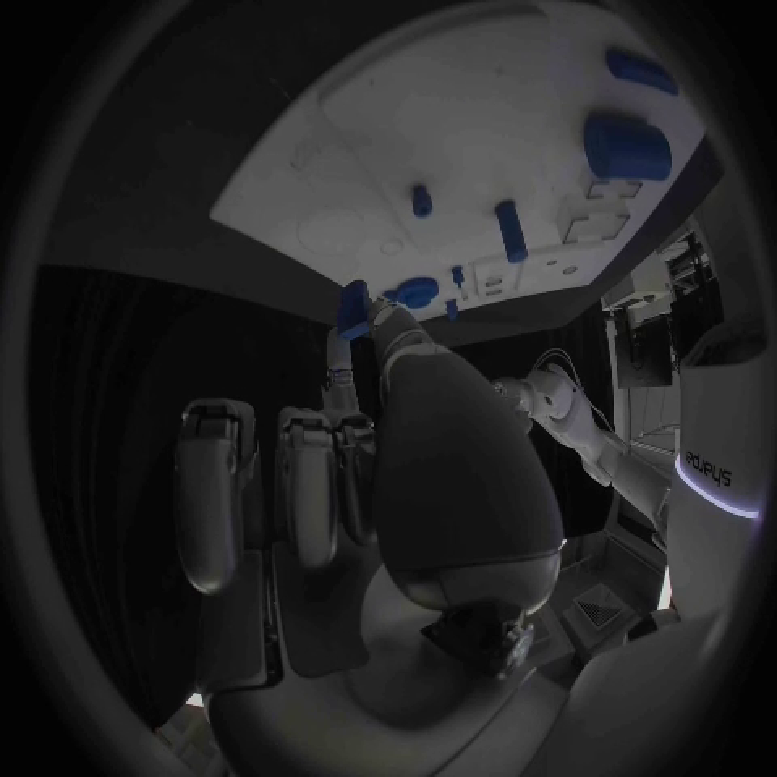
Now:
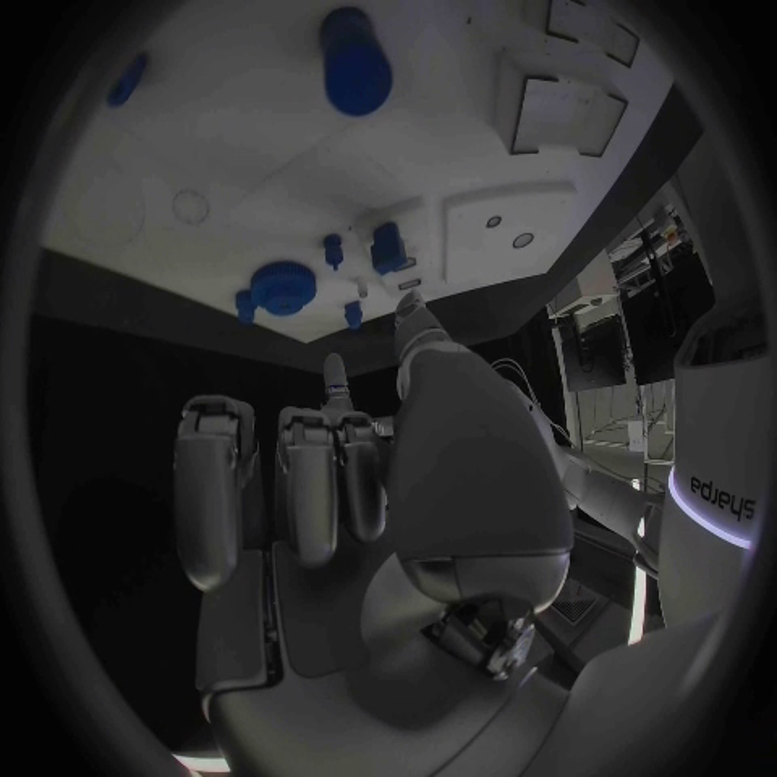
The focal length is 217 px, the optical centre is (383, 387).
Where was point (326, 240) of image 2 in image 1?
[453, 269]
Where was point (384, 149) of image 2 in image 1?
[499, 233]
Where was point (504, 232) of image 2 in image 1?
[558, 267]
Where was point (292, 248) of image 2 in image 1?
[432, 270]
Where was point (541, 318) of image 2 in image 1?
[594, 310]
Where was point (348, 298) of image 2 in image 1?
[450, 298]
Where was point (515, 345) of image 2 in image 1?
[568, 335]
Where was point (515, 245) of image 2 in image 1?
[565, 273]
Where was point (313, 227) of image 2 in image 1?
[449, 262]
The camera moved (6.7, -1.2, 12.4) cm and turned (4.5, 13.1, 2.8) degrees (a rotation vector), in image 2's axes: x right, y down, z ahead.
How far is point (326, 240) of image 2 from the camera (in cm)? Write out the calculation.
Same point in image 1: (453, 269)
Lens distortion: too large to triangulate
Depth ≈ 14.8 cm
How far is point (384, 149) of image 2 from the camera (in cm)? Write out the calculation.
Same point in image 1: (499, 233)
Lens distortion: too large to triangulate
Depth ≈ 9.1 cm
